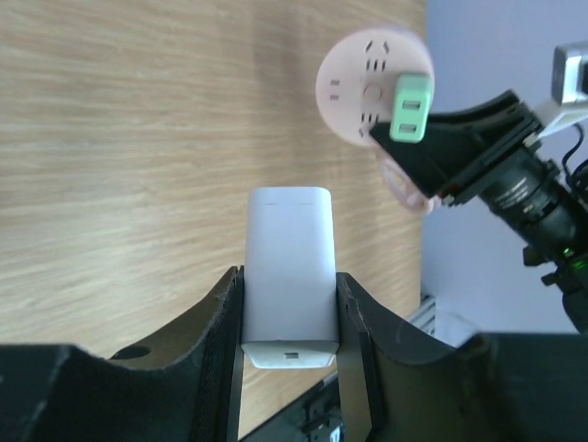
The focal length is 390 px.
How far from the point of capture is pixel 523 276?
0.67 metres

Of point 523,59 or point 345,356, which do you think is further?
point 523,59

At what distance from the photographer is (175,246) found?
34.7cm

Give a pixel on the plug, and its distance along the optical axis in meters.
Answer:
[411, 108], 0.287 meters

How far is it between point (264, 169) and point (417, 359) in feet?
1.20

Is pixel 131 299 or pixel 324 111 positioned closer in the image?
pixel 131 299

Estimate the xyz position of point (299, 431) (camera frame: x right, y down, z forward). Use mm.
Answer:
(8, 276, 503)

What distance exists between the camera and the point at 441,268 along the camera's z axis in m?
0.77

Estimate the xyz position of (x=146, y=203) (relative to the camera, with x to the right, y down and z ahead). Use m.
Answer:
(-0.122, -0.015, 0.323)

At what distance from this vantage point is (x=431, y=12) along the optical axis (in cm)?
67.8

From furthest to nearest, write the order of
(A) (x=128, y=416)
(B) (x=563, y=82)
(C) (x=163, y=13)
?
(C) (x=163, y=13) → (B) (x=563, y=82) → (A) (x=128, y=416)

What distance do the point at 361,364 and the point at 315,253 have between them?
5.4 centimetres

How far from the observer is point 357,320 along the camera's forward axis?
93mm

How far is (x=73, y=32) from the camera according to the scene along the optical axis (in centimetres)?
27.3

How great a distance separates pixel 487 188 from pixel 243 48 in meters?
0.26

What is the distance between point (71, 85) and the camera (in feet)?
0.90

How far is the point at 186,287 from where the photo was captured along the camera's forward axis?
359 mm

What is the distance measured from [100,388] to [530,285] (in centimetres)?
76.7
